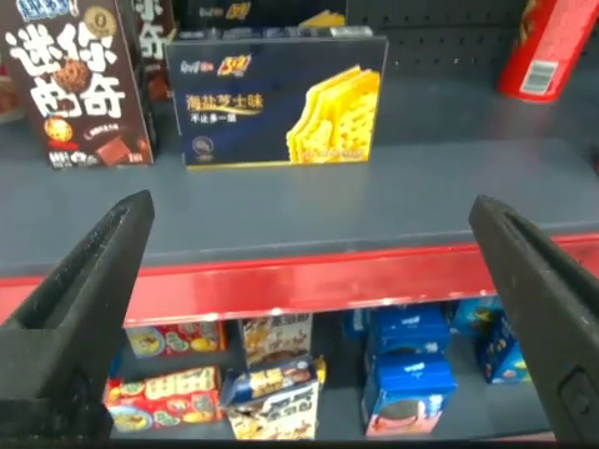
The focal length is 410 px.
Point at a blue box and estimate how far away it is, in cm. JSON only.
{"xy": [411, 384], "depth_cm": 46.5}
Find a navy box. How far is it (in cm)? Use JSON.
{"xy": [275, 85], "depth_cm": 28.5}
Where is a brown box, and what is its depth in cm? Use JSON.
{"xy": [64, 39], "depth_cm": 25.3}
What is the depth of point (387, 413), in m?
0.491
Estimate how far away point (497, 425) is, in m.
0.561
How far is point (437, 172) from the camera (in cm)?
33.3
